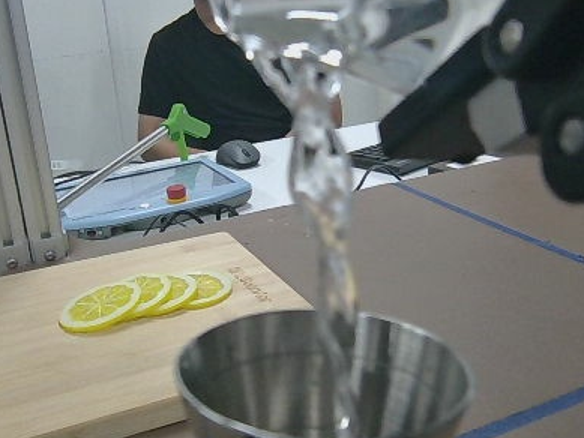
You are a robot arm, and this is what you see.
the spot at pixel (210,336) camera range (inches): 4.9
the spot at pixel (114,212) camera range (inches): 39.1
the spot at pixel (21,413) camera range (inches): 14.8
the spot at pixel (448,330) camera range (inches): 18.8
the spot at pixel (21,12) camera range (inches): 21.6
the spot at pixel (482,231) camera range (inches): 25.5
